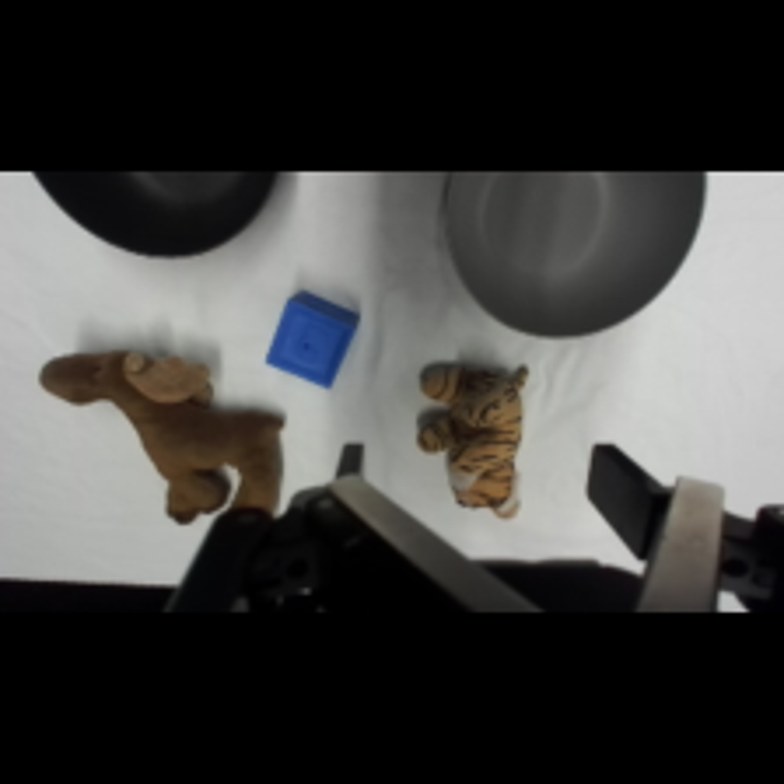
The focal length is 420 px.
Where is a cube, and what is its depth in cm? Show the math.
Position in the image: (313, 337)
Opposite edges: (282, 326), (343, 352)
Span in the image = √((343 - 282)² + (352 - 326)²) = 66 px
Actual span ≈ 5.1 cm
Depth = focal length · actual span / span in the image = 420 · 5.1 / 66 = 32.5 cm
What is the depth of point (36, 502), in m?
0.434
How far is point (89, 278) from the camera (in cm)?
36.0
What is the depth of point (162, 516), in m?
0.442
